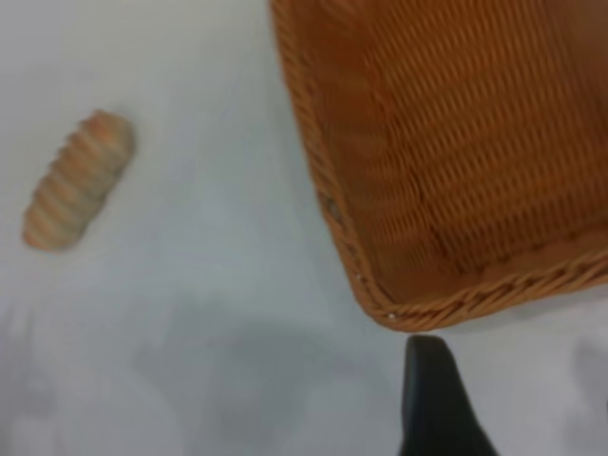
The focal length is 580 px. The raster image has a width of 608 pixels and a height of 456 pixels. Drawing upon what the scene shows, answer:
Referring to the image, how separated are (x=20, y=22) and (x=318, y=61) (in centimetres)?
46.8

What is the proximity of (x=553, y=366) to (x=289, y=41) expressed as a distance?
0.255 metres

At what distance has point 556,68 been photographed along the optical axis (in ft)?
1.219

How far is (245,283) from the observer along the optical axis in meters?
0.459

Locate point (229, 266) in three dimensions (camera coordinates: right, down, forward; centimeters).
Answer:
(-5.7, 2.7, 47.1)

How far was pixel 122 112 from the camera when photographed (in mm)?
572

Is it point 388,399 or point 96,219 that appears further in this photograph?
point 96,219

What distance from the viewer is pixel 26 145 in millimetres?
635

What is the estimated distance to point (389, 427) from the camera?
37.8 cm

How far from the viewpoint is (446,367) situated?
0.109m

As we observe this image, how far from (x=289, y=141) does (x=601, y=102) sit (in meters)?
0.221

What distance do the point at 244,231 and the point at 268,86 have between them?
0.406 feet

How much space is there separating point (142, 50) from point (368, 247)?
0.365 m

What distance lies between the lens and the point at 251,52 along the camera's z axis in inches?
19.81

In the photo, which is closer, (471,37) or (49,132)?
(471,37)

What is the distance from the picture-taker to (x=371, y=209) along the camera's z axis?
13.91 inches

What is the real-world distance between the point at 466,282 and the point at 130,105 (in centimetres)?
37.3

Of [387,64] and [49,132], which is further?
[49,132]

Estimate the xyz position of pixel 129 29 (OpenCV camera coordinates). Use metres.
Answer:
(-0.171, -0.206, 0.589)

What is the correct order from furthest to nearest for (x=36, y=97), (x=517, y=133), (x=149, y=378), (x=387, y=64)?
(x=36, y=97) → (x=149, y=378) → (x=387, y=64) → (x=517, y=133)

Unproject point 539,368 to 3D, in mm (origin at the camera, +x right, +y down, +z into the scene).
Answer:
(140, 79, 341)

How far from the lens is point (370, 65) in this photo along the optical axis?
427mm

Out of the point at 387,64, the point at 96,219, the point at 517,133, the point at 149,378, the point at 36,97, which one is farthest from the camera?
the point at 36,97
